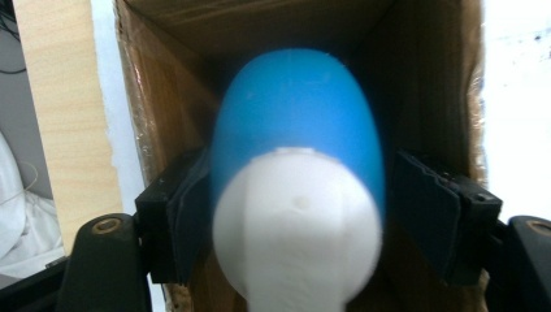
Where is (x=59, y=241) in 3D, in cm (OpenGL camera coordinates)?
(-76.3, -29.8, -98.3)

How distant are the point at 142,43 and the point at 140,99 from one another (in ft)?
0.057

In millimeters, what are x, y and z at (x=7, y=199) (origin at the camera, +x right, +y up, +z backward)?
(-919, -147, -957)

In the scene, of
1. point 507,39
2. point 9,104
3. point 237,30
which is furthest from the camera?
point 9,104

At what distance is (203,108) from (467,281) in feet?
0.391

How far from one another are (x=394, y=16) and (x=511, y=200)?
0.215 meters

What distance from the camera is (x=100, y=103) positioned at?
26.7 cm

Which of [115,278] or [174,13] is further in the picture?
[174,13]

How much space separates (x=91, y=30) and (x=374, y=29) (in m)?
0.261

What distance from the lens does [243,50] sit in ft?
0.449

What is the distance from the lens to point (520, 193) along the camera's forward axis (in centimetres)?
23.4

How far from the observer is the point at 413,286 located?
129mm

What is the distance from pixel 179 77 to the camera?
11.3 cm

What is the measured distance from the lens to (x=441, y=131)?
3.13 inches

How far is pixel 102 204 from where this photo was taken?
0.919 ft

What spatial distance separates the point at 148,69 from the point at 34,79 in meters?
0.277

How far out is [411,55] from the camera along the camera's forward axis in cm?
10.5

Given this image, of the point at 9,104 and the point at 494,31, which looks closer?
the point at 494,31

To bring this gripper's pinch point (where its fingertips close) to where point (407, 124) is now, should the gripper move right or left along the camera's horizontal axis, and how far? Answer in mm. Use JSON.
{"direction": "right", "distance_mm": 42}

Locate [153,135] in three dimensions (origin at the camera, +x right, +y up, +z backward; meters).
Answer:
(-0.039, 0.007, -0.090)

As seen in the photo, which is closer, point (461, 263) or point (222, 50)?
point (461, 263)

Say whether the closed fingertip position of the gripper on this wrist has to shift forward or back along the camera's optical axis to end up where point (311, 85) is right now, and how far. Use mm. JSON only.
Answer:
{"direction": "back", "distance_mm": 43}

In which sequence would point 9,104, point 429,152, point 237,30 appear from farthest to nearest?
point 9,104 → point 237,30 → point 429,152

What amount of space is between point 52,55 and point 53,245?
996 mm

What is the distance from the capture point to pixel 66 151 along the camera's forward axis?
10.98 inches

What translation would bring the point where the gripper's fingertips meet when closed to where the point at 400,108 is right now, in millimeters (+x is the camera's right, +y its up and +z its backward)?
(43, 28, -6)

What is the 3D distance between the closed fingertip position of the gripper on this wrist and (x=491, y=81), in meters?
0.214
